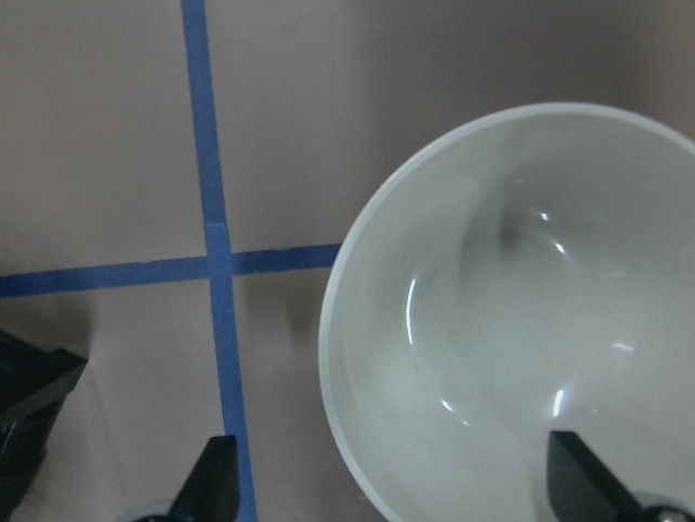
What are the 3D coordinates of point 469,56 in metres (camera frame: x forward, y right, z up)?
(0.220, 0.053, 0.089)

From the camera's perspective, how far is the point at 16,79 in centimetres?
21.6

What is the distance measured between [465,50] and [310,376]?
15.8 cm

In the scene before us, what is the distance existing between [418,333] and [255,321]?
7.2cm

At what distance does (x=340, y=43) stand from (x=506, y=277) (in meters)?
0.124

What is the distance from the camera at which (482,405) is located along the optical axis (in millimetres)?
220

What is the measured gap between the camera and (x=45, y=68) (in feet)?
0.709

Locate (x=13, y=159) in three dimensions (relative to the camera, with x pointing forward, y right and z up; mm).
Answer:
(218, -144, 44)

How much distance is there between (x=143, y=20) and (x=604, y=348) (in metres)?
0.242

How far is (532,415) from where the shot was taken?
221mm

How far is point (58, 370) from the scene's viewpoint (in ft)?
0.692

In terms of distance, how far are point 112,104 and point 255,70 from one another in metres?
0.063

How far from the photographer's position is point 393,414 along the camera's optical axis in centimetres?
20.2

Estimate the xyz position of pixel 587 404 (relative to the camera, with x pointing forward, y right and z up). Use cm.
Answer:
(21.9, 10.4, -6.2)

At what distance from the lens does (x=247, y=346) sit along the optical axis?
22.6 cm

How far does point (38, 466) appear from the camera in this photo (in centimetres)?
22.7

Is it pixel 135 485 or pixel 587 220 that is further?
pixel 135 485

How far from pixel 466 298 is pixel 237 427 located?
4.63 inches

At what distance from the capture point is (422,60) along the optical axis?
0.220 m
